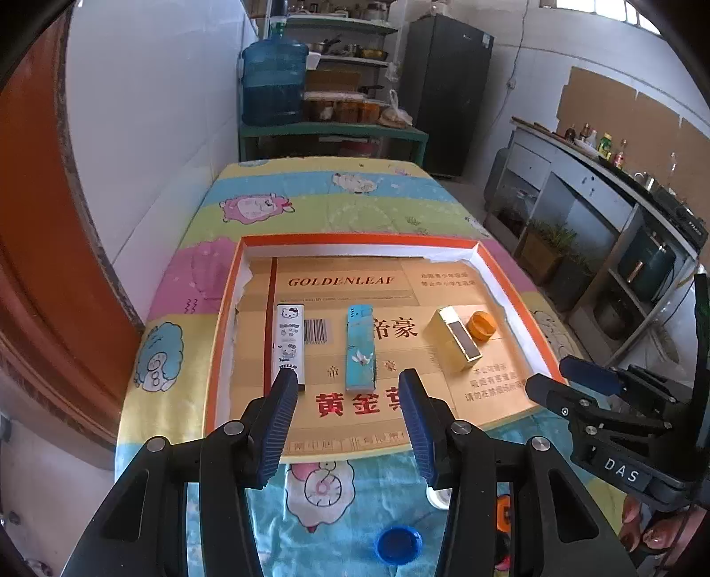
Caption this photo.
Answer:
Robot grippers over a cardboard tray of small items
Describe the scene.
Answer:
Black robotic grippers reach over a table with a colorful cartoon-sheep tablecloth. An orange-rimmed cardboard tray on it holds a few small boxes and a round orange object. Behind it are a large blue water bottle, shelves, a dark fridge and a cluttered kitchen counter.
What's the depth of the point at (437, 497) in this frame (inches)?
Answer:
5.7
